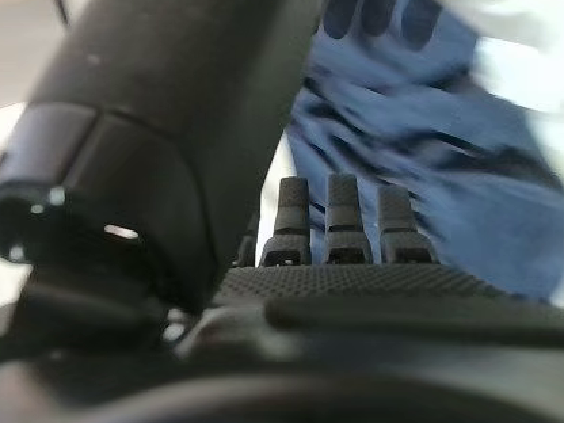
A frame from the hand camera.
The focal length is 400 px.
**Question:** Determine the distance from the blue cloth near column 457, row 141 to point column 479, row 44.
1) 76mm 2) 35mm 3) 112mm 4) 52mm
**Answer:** 1

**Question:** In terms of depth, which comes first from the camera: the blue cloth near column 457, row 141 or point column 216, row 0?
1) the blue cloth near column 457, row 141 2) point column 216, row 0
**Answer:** 2

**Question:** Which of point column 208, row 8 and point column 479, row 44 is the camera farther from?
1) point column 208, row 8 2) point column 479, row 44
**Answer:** 2

